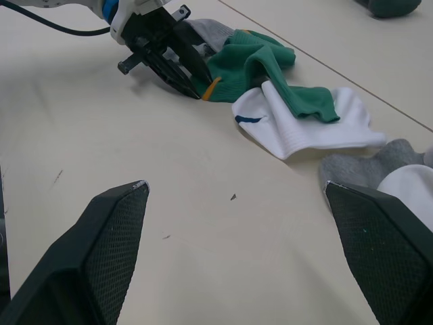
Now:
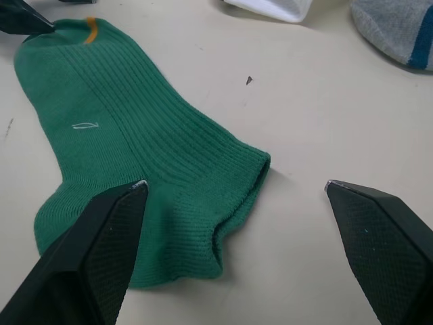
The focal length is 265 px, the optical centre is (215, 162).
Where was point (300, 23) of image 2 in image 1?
[283, 160]
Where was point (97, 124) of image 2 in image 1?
hidden
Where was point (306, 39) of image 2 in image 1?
[283, 176]
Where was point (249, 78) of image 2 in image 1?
[234, 195]
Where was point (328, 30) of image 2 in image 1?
[301, 173]
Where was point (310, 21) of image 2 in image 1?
[291, 162]
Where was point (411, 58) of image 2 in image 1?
hidden
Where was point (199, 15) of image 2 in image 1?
[217, 129]
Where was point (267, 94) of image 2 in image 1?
[241, 212]
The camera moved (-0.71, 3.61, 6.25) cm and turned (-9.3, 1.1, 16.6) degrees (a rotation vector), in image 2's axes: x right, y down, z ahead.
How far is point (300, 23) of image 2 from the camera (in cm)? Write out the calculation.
In image 1: (283, 160)
Lens distortion: small
With the camera's turn undone = (283, 160) rotated by (9.3, -1.1, -16.6) degrees = (269, 98)
Disparity in y = 98 - 23 = 75 px
Pixels from centre = 98 - 162 = -64 px
Depth = (focal length * move down - pixels from centre * move ahead) / disparity = (265 * 3.61 - (-64) * 6.25) / 75 = (956.65 - (-400)) / 75 = 1356.65 / 75 = 18.1 cm
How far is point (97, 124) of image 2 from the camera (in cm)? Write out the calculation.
In image 1: hidden, so can't triangulate
Depth by eye ≈ 14.3 cm
